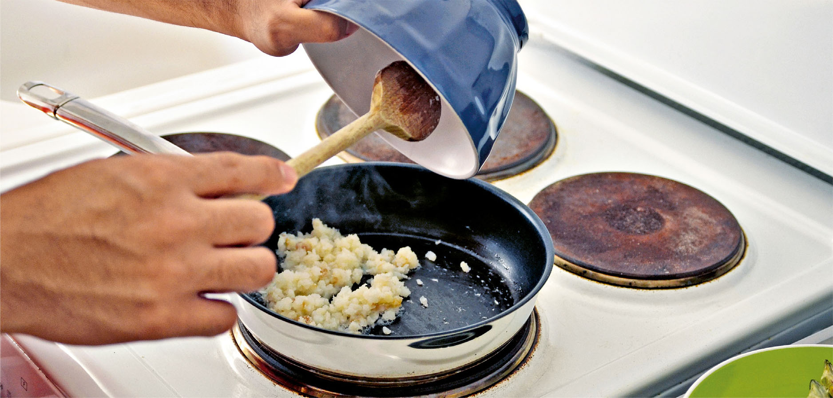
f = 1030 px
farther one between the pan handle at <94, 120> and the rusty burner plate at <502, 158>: The rusty burner plate
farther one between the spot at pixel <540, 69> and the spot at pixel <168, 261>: The spot at pixel <540, 69>
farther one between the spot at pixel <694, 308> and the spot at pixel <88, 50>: The spot at pixel <88, 50>
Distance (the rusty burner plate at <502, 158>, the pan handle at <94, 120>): 12.4 in
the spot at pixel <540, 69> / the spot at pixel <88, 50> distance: 17.8 in
